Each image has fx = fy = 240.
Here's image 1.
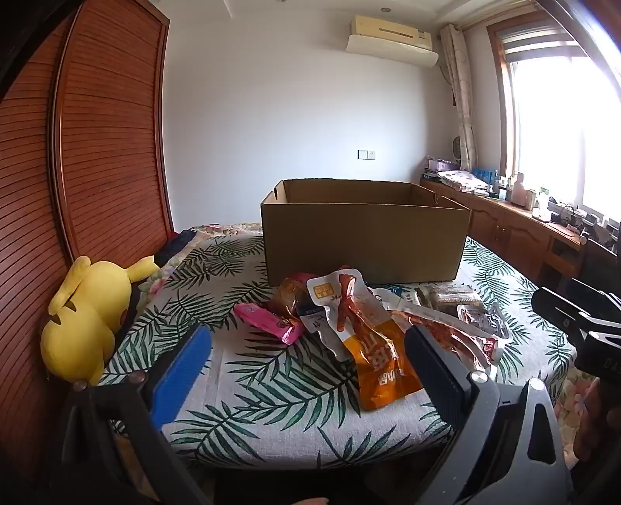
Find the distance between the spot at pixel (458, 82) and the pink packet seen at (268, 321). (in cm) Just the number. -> 245.6
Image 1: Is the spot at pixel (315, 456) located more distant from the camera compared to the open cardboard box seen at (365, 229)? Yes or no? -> No
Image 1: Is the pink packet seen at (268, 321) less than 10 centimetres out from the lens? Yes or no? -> No
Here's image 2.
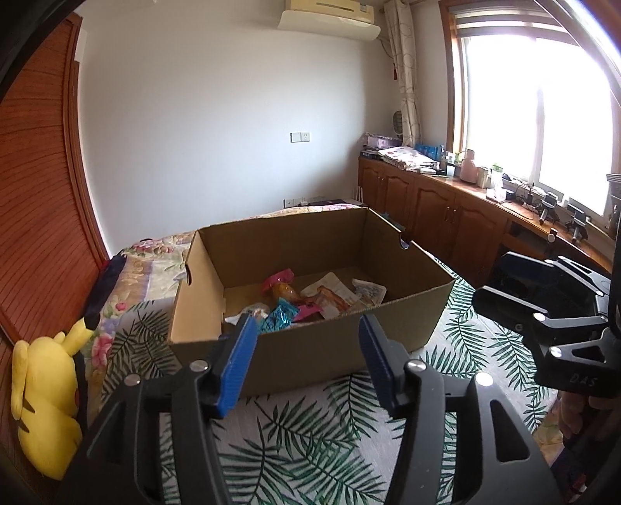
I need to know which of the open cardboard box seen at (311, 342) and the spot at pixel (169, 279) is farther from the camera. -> spot at pixel (169, 279)
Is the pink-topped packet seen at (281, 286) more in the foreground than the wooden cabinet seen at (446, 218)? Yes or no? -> Yes
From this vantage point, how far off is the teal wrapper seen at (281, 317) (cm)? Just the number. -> 30.7
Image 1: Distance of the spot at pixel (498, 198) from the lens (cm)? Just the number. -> 133.1
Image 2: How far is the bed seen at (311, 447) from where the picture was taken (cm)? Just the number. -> 19.4
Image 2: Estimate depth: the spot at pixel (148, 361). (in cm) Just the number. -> 27.1
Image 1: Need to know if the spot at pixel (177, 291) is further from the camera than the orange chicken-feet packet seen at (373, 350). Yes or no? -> Yes
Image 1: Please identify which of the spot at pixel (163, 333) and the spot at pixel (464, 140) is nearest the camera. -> spot at pixel (163, 333)
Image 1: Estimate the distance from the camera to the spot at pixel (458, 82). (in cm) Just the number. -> 139.3
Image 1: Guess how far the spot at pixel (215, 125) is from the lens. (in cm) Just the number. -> 178.0
